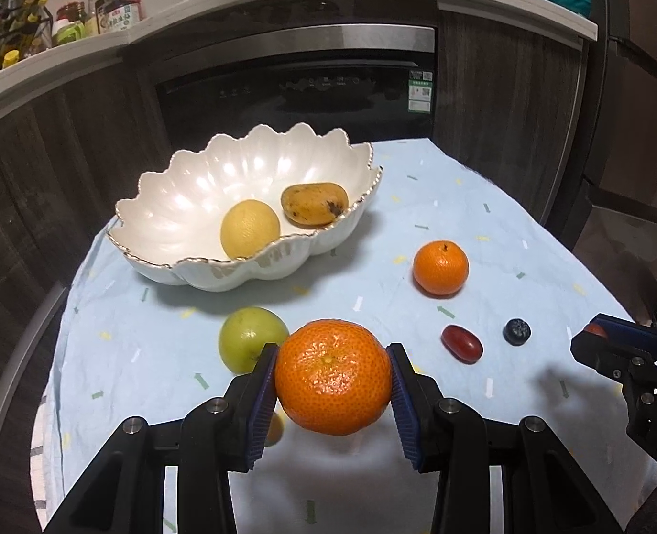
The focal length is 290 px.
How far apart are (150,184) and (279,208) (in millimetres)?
167

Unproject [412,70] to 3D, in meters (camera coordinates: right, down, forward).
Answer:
(0.149, -0.355, 0.428)

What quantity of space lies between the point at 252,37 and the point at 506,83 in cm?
48.3

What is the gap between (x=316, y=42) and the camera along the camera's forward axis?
41.5 centimetres

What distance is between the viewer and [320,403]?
86 mm

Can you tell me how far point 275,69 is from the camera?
0.46 meters

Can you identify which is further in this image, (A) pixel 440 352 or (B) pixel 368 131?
(B) pixel 368 131

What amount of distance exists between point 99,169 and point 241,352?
54.2 centimetres

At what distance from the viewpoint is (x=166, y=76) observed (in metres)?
0.47

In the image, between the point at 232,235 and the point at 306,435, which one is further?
the point at 232,235

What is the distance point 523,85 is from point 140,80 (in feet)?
2.65

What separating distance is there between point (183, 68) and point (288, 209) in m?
0.48

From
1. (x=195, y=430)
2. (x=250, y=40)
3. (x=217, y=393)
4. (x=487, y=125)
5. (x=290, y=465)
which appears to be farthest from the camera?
(x=487, y=125)

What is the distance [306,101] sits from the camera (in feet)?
1.65

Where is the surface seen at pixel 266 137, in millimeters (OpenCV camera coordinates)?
(-86, -181, 375)

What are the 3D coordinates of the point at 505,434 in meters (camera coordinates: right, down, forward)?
(0.050, 0.047, 0.062)

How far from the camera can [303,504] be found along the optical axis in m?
0.12

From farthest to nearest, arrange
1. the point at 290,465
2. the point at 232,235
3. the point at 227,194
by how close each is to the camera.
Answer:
the point at 227,194 → the point at 232,235 → the point at 290,465

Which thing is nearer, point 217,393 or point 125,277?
point 217,393

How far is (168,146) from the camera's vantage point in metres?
0.59

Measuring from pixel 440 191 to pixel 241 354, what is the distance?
0.30m

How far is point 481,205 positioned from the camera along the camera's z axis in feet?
1.02

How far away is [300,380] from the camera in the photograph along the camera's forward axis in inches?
3.53
